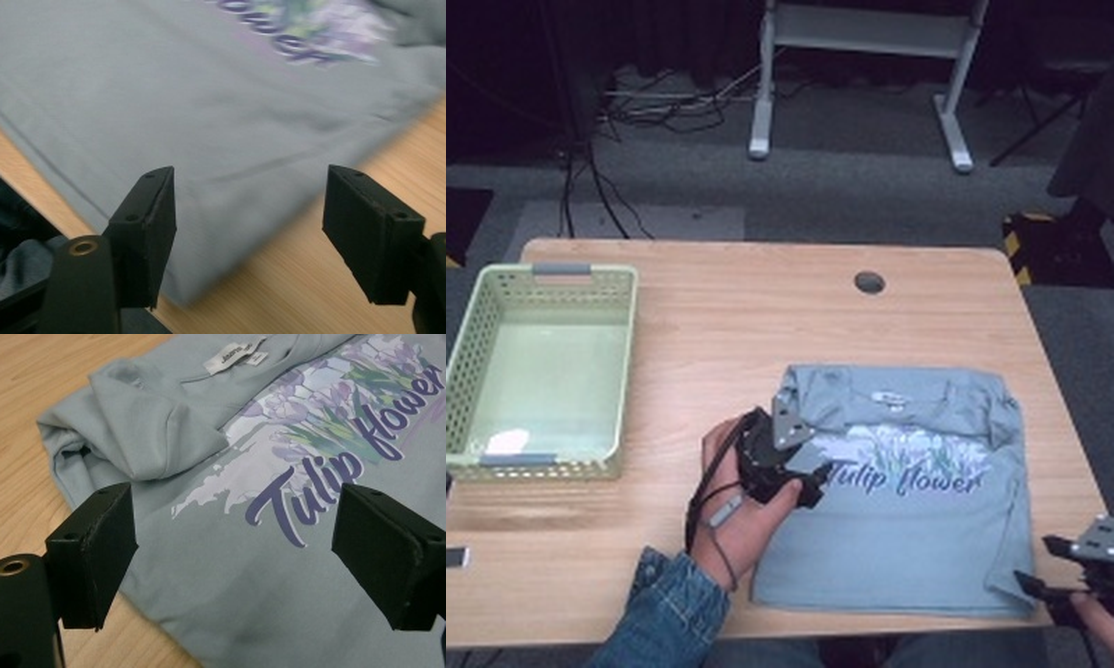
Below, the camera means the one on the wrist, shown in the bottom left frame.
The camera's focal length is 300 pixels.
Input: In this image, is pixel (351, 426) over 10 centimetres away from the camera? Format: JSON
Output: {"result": true}
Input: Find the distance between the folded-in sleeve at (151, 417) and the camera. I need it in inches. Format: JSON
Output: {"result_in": 6.6}
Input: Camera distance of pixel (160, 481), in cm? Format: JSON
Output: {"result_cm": 17.8}
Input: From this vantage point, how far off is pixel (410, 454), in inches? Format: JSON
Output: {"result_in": 7.6}
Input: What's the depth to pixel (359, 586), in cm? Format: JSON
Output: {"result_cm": 14.9}
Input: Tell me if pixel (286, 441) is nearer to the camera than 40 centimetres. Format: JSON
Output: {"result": true}
